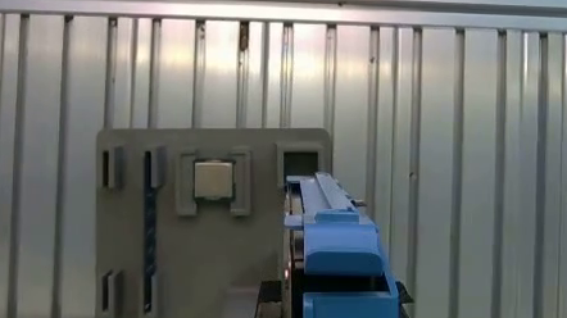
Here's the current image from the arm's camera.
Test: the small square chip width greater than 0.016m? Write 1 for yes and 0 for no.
1
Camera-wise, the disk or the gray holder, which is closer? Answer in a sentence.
The disk and the gray holder differ in depth, and the closer of them is the disk.
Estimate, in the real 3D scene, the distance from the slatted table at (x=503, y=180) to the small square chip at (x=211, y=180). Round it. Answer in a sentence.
A straight line from the slatted table to the small square chip would be 0.27m long.
